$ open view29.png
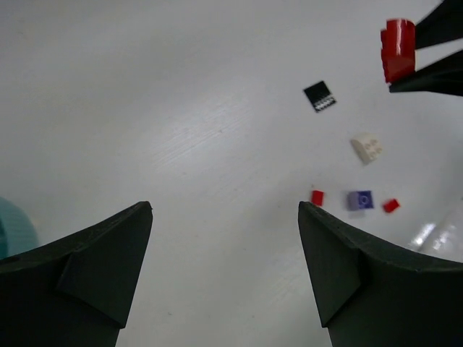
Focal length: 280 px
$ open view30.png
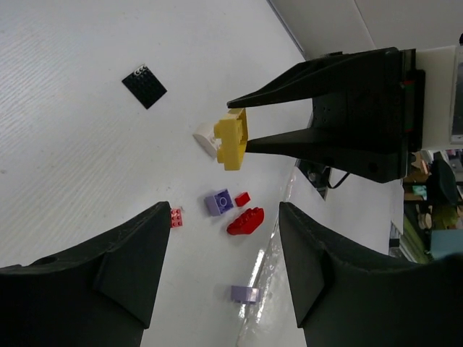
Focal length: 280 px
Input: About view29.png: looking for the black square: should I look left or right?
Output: right
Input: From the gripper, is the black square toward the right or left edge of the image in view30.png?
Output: left
